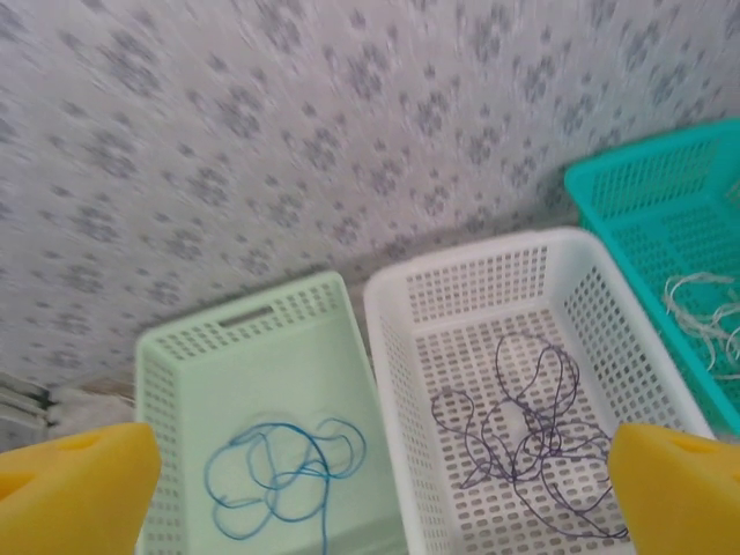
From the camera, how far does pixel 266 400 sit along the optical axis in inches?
21.75

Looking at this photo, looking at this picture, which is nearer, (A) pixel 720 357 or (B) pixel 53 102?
(B) pixel 53 102

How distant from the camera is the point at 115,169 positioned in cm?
39.8

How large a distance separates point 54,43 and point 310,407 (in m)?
0.417

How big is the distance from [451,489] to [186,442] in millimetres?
313

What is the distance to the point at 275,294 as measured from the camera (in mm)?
541

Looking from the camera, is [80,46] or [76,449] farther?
[80,46]

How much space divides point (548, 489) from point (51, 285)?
0.561 m

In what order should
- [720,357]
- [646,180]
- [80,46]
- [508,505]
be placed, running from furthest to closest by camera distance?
[646,180], [720,357], [508,505], [80,46]

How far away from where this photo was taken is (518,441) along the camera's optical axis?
484 millimetres

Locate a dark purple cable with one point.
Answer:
[532,428]

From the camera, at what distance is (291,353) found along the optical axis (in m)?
0.580

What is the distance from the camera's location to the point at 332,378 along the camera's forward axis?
0.555m

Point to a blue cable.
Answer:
(278, 480)

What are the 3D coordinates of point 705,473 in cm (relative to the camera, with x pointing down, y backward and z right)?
(3.0, -6.9, 5.0)

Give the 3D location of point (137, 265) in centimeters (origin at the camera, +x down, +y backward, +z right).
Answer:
(-1.4, -49.6, -26.2)

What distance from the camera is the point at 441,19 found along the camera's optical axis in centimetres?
37.8

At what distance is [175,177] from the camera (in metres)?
0.423

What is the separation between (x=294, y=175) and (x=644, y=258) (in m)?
0.454
